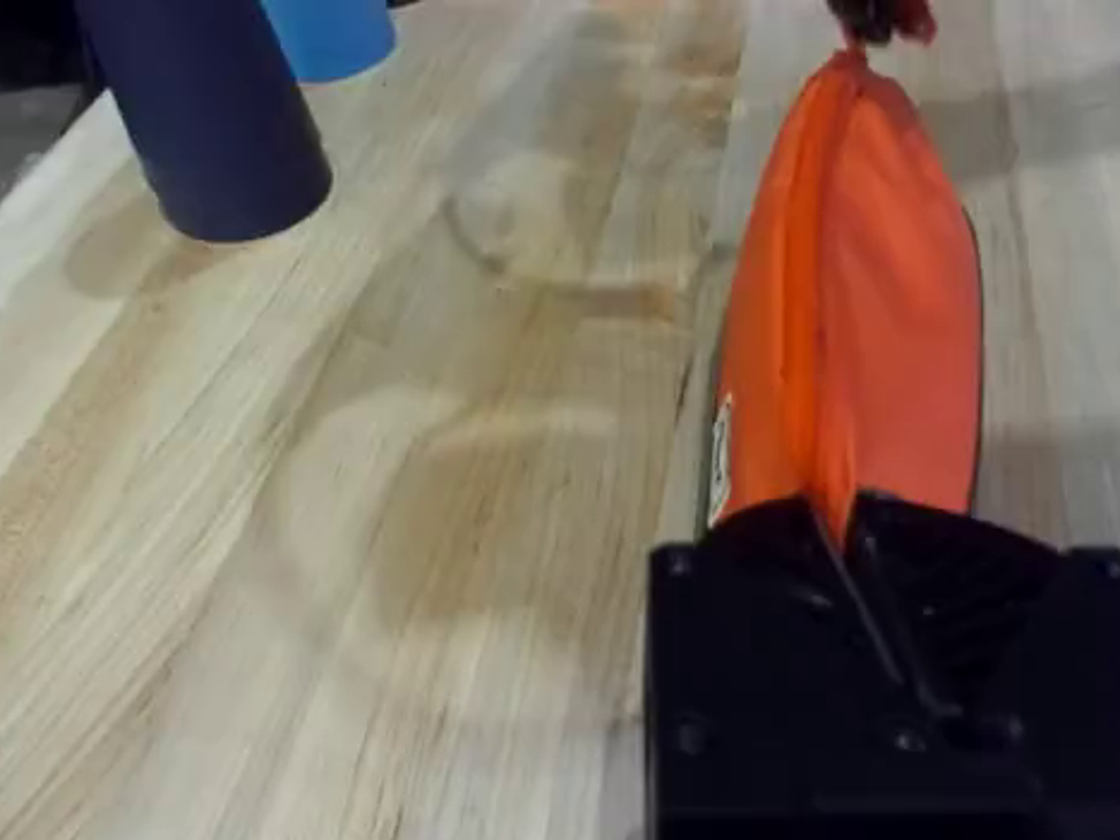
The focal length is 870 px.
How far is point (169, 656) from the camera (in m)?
0.266
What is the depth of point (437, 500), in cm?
30.0
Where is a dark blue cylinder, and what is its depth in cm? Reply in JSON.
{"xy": [190, 58], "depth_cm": 32.0}
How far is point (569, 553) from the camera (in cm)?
28.8
